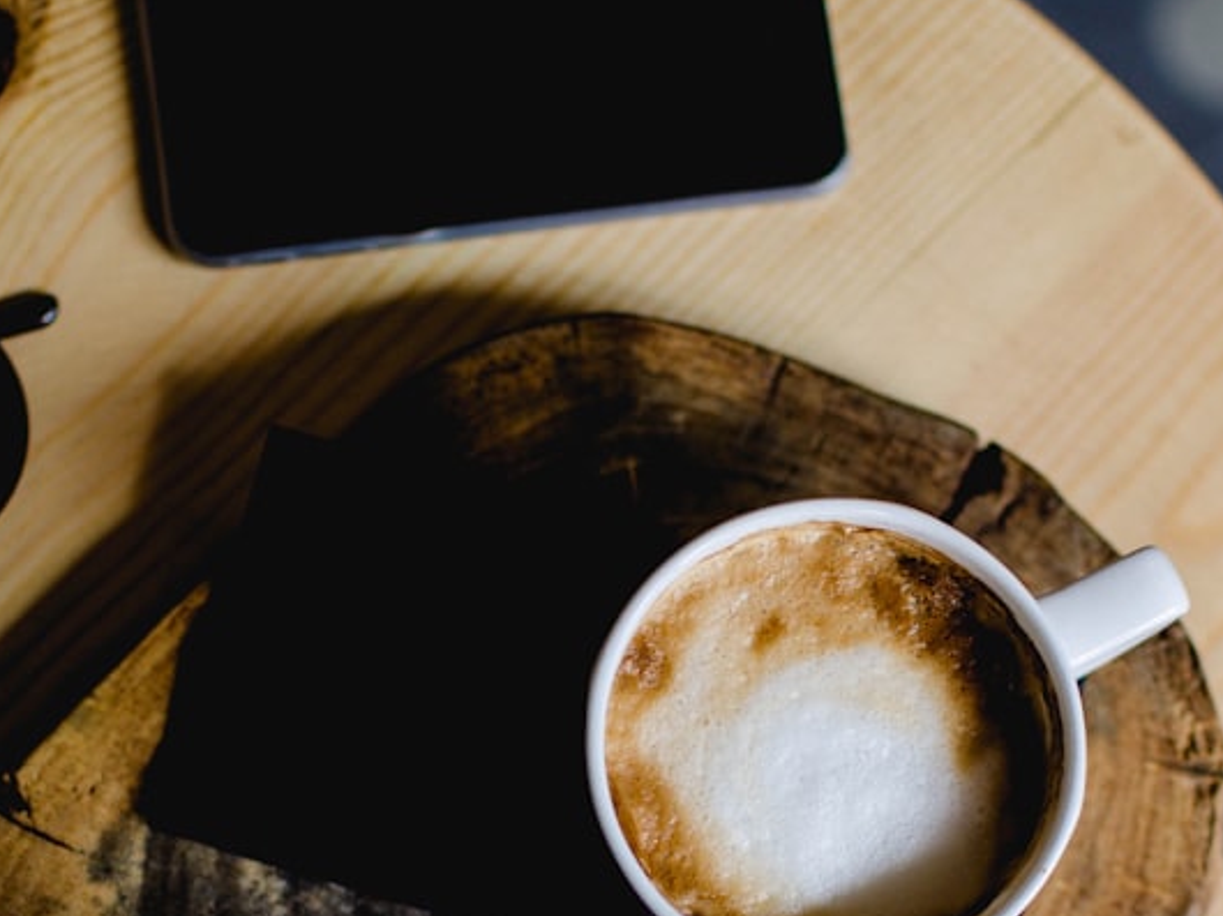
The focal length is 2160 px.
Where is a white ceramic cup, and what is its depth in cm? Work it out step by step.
Pixel: (843, 776)
Endpoints: (603, 831), (1184, 610)
Span in pixels = sqrt((1184 - 603)**2 + (831 - 610)**2) = 622 px
Actual span ~ 11.5 cm
Distance = focal length * actual span / span in pixels = 2160 * 11.5 / 622 = 39.9 cm
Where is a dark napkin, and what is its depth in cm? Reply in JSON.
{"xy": [451, 714], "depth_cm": 41.1}
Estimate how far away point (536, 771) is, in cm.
41.0
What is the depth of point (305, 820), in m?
0.409
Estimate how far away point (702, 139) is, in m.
0.445
